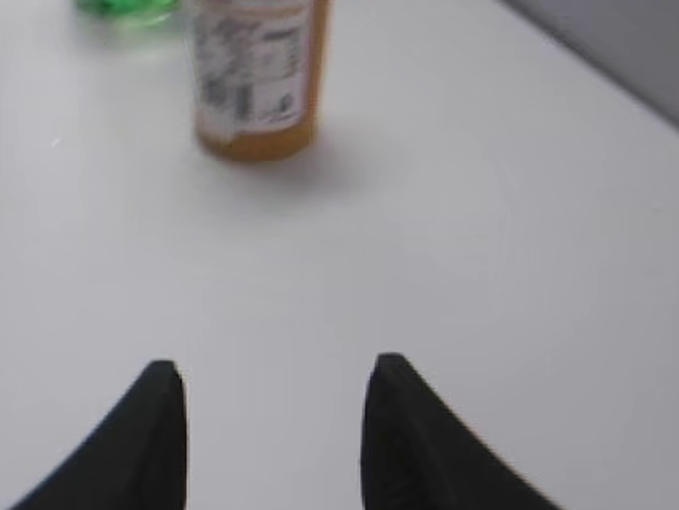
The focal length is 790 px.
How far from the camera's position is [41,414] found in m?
0.214

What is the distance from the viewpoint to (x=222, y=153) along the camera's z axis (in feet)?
0.976

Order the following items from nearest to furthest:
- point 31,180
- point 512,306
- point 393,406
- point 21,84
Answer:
point 393,406
point 512,306
point 31,180
point 21,84

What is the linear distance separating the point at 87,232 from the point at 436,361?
12.5 cm

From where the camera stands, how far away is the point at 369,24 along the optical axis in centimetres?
37.1

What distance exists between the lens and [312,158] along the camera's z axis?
0.977ft

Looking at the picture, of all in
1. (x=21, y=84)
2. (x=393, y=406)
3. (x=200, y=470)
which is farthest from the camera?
(x=21, y=84)

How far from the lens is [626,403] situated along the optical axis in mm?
226

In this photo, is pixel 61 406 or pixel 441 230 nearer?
pixel 61 406

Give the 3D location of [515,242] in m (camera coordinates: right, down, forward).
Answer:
(0.059, -0.004, 0.269)

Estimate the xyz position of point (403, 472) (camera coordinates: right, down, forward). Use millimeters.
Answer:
(7, 26, 94)

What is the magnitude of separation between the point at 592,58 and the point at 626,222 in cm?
10.9

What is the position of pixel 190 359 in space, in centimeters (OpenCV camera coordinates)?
(-4.4, 3.1, 22.9)

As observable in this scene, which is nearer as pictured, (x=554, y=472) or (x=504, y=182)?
(x=554, y=472)

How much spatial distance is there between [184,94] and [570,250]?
0.166 meters

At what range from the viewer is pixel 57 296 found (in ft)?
0.803

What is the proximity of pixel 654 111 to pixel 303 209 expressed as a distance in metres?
0.152

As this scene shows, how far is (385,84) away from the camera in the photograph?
1.099 feet

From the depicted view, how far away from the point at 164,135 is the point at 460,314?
137mm

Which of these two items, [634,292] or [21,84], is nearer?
[634,292]

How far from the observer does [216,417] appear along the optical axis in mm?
216

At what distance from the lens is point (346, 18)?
37.4 centimetres

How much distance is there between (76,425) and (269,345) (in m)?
0.059
